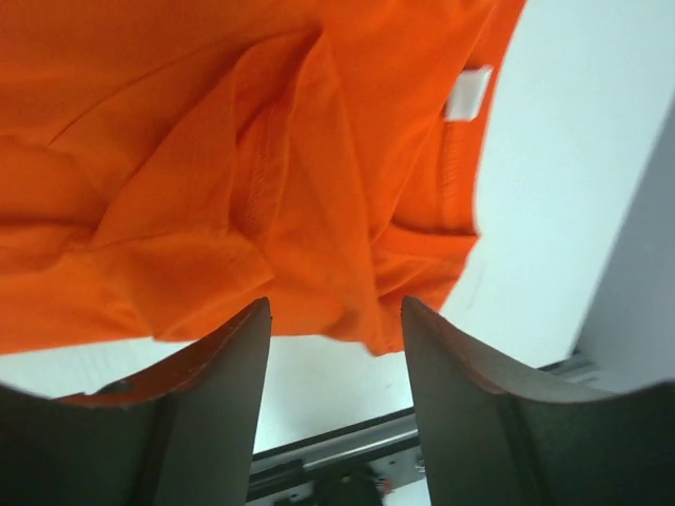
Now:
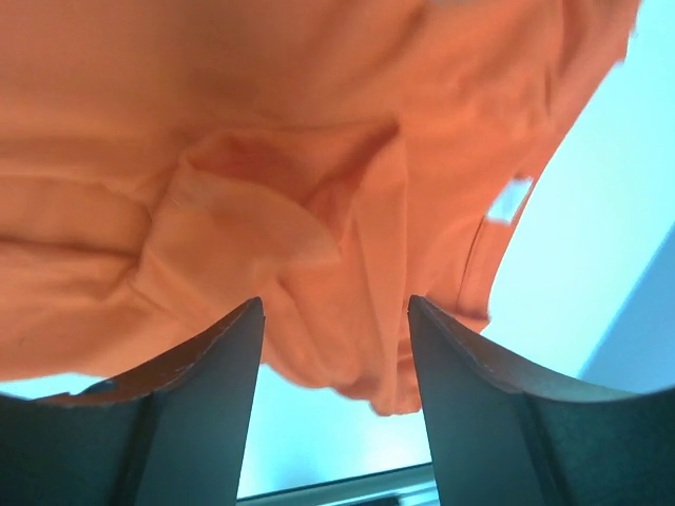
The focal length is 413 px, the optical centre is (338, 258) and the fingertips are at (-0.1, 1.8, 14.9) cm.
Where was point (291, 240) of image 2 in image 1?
[235, 179]
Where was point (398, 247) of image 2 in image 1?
[350, 167]
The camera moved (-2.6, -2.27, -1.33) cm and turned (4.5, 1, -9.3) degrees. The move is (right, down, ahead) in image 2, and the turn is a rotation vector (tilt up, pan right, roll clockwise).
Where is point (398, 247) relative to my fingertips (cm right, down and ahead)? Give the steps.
In image 1: (350, 167)
Lens distortion: small
Without the rotation = (350, 167) rotated by (-4.5, -1, 9.3) degrees = (354, 203)
Disparity in x = 354 - 398 = -44 px
Pixels from centre = 354 - 338 = 16 px
Depth = (focal length * move right - pixels from centre * move ahead) / disparity = (413 * (-2.6) - 16 * (-1.33)) / (-44) = (-1073.8 - (-21.28)) / (-44) = -1052.52 / (-44) = 23.9 cm
Right of the camera = (x - centre x) * depth / focal length = (398 - 338) * 23.9 / 413 = 3.5 cm
Down from the camera = (y - centre y) * depth / focal length = (247 - 258) * 23.9 / 413 = -0.6 cm
From the fingertips = (right, down, depth) - fingertips = (3.5, -0.6, 23.9) - (-0.1, 1.8, 14.9) = (3.6, -2.4, 9.0) cm
Is that point where the fingertips would close? no
